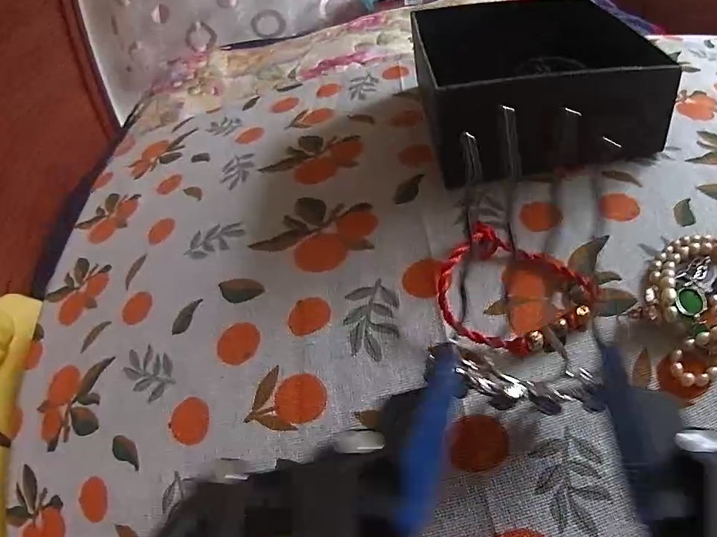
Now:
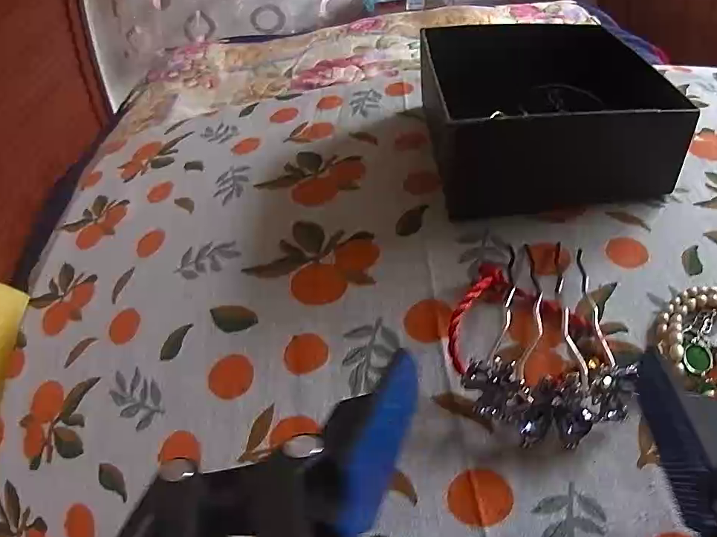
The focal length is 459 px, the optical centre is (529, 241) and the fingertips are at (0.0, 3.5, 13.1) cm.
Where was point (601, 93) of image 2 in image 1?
[589, 61]
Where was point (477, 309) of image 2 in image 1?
[471, 266]
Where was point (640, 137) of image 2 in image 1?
[625, 96]
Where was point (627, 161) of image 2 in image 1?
[615, 121]
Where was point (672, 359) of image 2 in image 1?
[664, 302]
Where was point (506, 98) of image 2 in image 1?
[496, 71]
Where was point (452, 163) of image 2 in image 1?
[441, 128]
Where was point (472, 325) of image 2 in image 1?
[466, 281]
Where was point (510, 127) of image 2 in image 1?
[496, 90]
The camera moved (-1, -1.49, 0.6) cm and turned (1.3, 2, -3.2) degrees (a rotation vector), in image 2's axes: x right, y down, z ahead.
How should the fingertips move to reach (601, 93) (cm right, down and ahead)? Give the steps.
Match in image 1: (589, 61)
Lens distortion: too large to triangulate
Depth by eye ~ 30.2 cm
Right of the camera ~ 5.0 cm
Down from the camera ~ -10.2 cm
Offset = (right, down, depth) - fingertips = (5.0, -10.2, 30.2) - (0.0, 3.5, 13.1) = (5.0, -13.7, 17.1) cm
If I closed now, would that point be between the fingertips? no
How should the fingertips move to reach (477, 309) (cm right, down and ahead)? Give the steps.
Match in image 1: (471, 266)
Lens distortion: small
Corrected for the turn = (471, 266) rotated by (-1.3, -2, 3.2) degrees = (453, 273)
Shift in y = 273 - 309 = -36 px
Pixels from centre = 273 - 241 = 32 px
Depth = (focal length * move down - pixels from centre * move ahead) / shift = (459 * (-1.49) - 32 * 0.6) / (-36) = (-683.91 - 19.2) / (-36) = -703.11 / (-36) = 19.5 cm
Right of the camera = (x - centre x) * depth / focal length = (477 - 529) * 19.5 / 459 = -2.2 cm
Down from the camera = (y - centre y) * depth / focal length = (309 - 241) * 19.5 / 459 = 2.9 cm
Offset = (right, down, depth) - fingertips = (-2.2, 2.9, 19.5) - (0.0, 3.5, 13.1) = (-2.2, -0.6, 6.4) cm
If I closed now, would that point be between the fingertips? no
